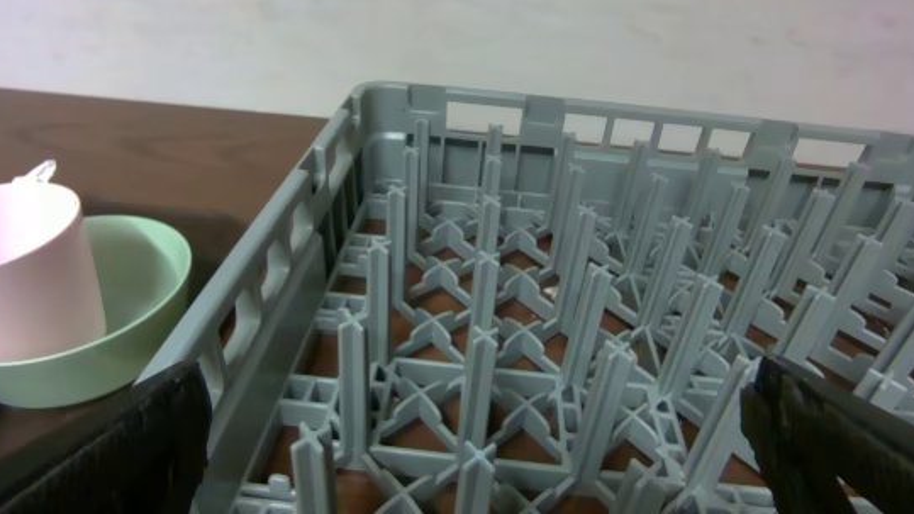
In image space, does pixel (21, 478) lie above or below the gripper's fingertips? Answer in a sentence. In the image, pixel (21, 478) is below the gripper's fingertips.
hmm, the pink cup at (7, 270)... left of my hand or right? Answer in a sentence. It's left for the pink cup at (7, 270).
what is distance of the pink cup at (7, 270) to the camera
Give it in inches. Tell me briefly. Roughly 9.1 in.
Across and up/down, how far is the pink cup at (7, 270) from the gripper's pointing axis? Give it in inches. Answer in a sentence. Move the gripper 7.7 in left and 2.0 in down.
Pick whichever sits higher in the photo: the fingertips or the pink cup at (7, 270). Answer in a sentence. In the photo, the pink cup at (7, 270) appears higher than the fingertips.
